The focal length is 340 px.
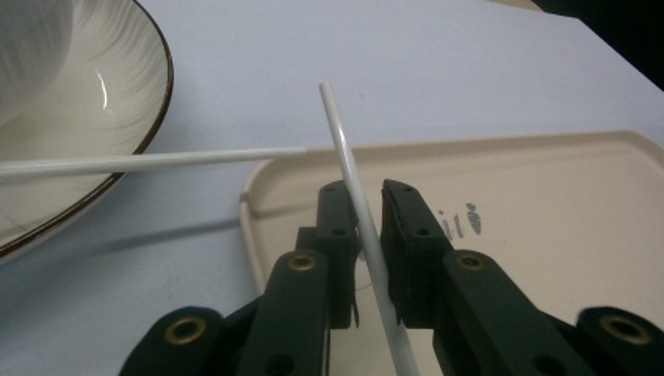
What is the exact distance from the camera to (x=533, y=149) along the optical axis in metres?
0.25

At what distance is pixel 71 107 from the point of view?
0.14m

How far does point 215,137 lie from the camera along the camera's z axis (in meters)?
0.17

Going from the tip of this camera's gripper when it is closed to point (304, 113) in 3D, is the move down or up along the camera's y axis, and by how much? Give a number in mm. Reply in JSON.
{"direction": "up", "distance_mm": 51}

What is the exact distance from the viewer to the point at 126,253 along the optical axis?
0.12 meters

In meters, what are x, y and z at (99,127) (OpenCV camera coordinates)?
(-0.096, -0.025, 0.139)

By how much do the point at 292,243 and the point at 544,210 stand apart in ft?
0.55

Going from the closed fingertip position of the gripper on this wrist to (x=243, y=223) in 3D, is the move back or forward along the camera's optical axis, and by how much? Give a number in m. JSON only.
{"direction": "forward", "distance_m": 0.018}

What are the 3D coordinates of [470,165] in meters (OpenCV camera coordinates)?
(0.088, -0.015, 0.216)

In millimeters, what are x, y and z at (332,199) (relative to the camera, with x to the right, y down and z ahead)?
(0, 3, 96)

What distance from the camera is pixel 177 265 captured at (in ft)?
0.41

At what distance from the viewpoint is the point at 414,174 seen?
19.4 cm

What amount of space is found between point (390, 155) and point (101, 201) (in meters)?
0.14

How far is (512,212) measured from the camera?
0.20 meters

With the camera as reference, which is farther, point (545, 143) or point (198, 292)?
point (545, 143)

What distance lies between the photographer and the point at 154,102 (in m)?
0.13

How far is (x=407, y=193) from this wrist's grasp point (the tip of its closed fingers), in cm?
2.2

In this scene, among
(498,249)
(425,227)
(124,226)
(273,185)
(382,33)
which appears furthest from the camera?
(382,33)

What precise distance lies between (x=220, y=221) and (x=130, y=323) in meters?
0.05

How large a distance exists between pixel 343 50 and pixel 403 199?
190mm

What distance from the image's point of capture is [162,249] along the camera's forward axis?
0.419ft

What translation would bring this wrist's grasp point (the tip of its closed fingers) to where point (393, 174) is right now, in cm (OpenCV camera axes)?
(2.4, -1.5, 7.5)

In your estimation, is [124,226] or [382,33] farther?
[382,33]

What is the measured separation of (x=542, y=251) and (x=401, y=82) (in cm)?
14.7

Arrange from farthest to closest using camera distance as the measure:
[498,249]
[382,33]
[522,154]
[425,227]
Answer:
[382,33], [522,154], [498,249], [425,227]

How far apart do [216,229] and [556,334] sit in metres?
0.12

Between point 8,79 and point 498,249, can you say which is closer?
point 8,79
